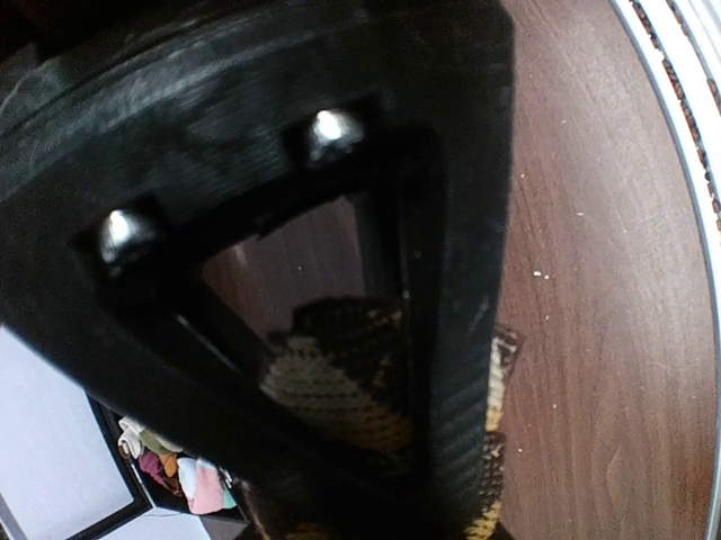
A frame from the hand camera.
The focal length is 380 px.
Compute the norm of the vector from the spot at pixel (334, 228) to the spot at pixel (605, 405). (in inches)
10.1
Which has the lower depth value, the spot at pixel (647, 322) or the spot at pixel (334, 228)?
spot at pixel (647, 322)
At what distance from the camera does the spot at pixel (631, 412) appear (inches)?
8.9
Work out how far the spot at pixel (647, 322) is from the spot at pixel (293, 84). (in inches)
10.8
